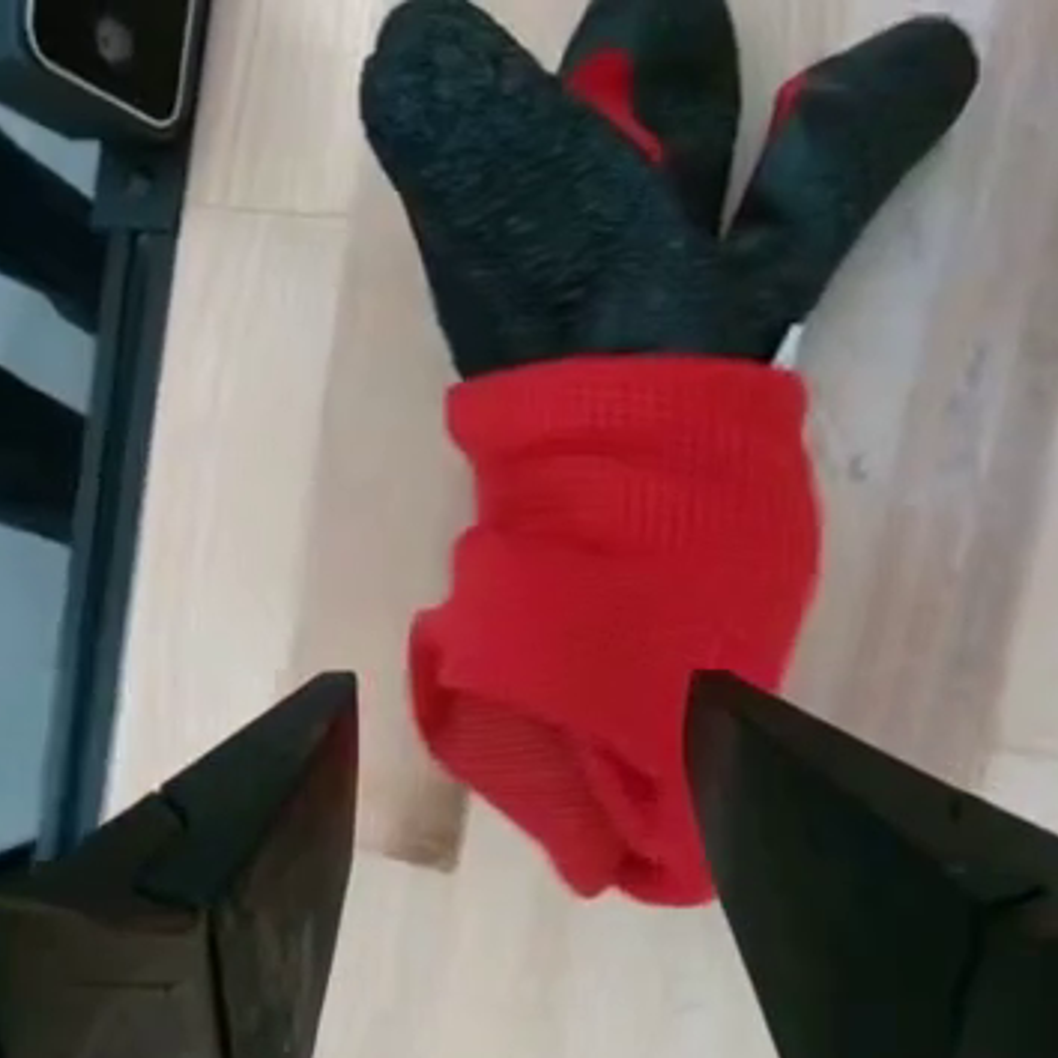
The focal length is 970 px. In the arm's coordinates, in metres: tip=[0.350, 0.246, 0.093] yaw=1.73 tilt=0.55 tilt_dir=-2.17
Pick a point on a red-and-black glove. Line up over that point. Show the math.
Red-and-black glove: at (635, 563)
Spot straight below the gripper: (591, 680)
Offset right in the image ≈ 0.006 m
Offset up in the image ≈ 0.017 m
Image right, in the arm's axes = (cos(yaw), sin(yaw)) = (cos(1.73), sin(1.73)) = (-0.159, 0.987)
Image up, in the arm's axes = (-sin(yaw), cos(yaw)) = (-0.987, -0.159)
Move = offset right × image right + offset up × image up = 0.006 × (-0.159, 0.987) + 0.017 × (-0.987, -0.159) = (-0.018, 0.003) m
Target = tip + move = (0.350, 0.246) + (-0.018, 0.003) = (0.332, 0.249) m
Length of the move = √((-0.018)² + 0.003²) = 0.018 m
Lined up before the move (within 0.02 m)? 0.018 < 0.02, so yes
